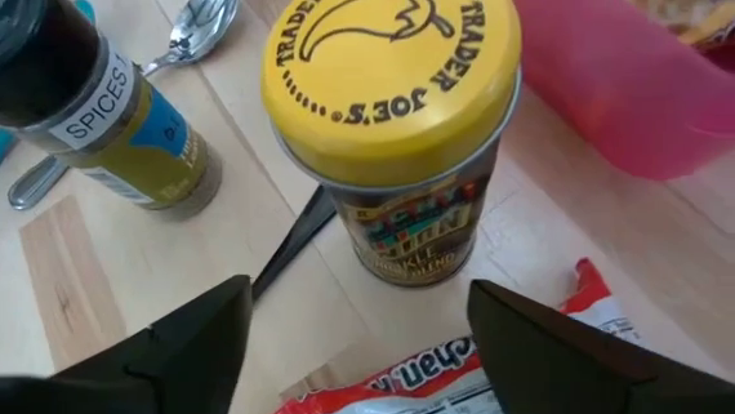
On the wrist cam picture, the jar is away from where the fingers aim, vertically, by 0.04 meters up.
